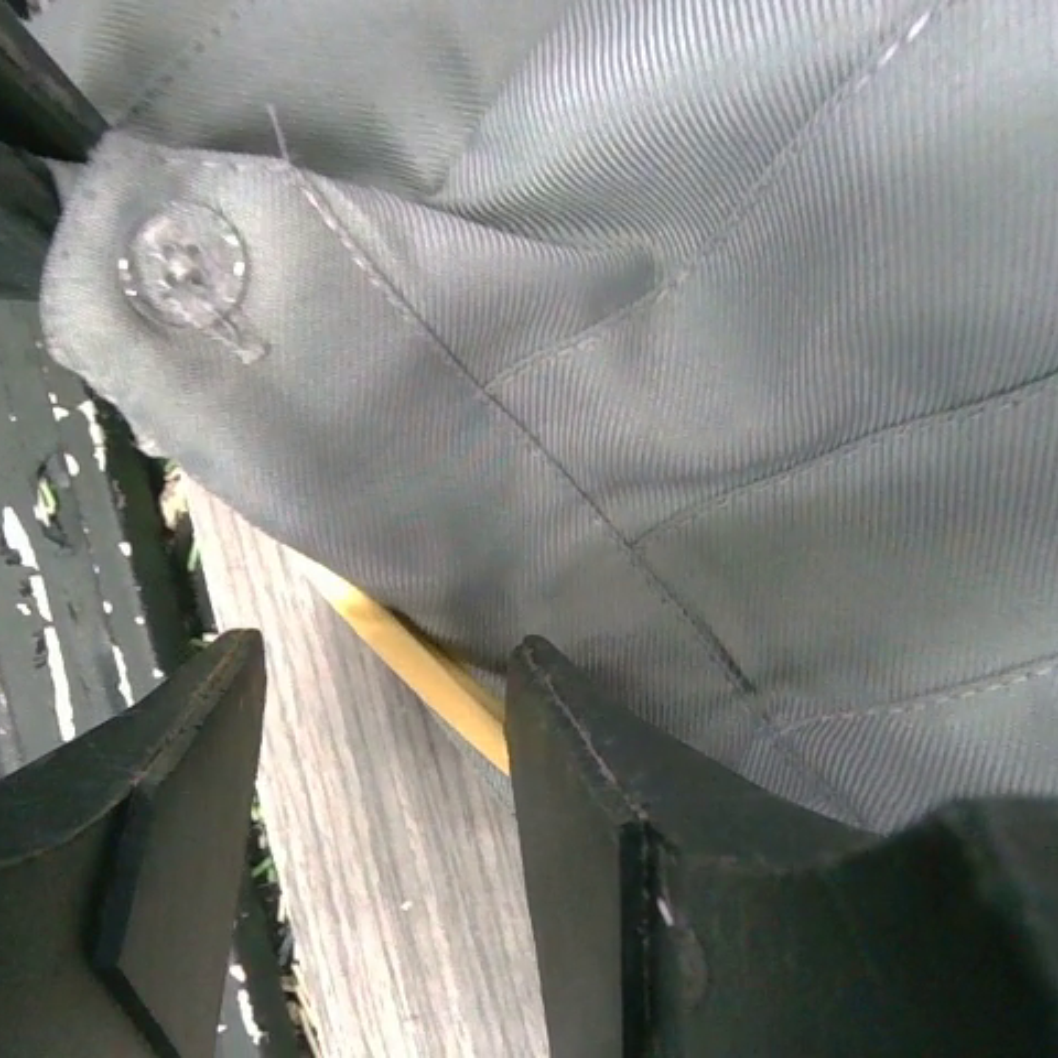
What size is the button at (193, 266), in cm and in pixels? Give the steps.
True size ≈ 1.5 cm
Edges: (120, 266), (245, 266)
Size in the image = 245 − 120 = 125 px
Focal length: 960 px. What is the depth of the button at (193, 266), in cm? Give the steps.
Distance = focal length × true size ÷ size in the image = 960 × 1.5 ÷ 125 = 11.5 cm
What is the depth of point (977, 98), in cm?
10.6
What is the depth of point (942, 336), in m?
0.119
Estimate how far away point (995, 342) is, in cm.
11.7
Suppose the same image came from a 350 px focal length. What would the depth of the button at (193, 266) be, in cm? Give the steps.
Distance = focal length × true size ÷ size in the image = 350 × 1.5 ÷ 125 = 4.2 cm
